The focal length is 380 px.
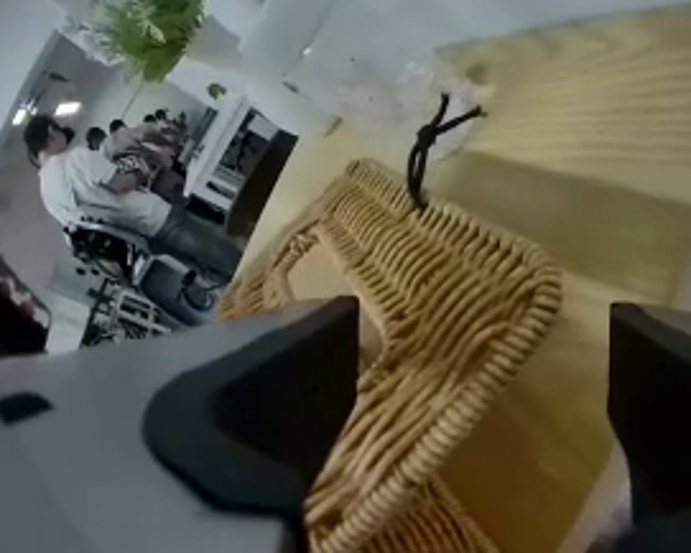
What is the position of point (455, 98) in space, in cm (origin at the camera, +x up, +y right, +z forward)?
(11.2, 6.6, 22.2)

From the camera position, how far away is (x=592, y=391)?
0.133 metres

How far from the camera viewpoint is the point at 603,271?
0.136m

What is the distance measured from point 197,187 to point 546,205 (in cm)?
211.8

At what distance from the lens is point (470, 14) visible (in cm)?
21.4

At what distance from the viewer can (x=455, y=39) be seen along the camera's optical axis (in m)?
0.261

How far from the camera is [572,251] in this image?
0.496 ft

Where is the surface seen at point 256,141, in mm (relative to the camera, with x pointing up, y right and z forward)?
(1103, -810, 3317)

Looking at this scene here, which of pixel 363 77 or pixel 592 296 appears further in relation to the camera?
pixel 363 77

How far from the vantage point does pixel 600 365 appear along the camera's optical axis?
0.133 m

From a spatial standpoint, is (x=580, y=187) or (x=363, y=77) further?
(x=363, y=77)

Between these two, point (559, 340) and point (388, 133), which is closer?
point (559, 340)

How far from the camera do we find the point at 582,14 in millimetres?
148

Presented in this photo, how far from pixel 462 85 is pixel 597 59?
95mm

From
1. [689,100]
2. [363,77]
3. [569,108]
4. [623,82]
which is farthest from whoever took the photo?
[363,77]

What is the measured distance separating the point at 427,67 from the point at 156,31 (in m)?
0.320

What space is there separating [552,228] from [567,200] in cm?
1.5

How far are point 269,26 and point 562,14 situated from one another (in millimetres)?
168

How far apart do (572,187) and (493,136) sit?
0.074 meters

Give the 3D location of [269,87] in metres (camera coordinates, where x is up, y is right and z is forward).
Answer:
(0.221, -0.105, 0.452)

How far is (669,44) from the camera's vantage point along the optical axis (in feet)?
0.352

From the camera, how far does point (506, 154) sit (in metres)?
0.198

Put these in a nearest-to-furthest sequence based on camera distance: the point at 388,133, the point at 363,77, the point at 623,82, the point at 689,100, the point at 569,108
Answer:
the point at 689,100, the point at 623,82, the point at 569,108, the point at 363,77, the point at 388,133
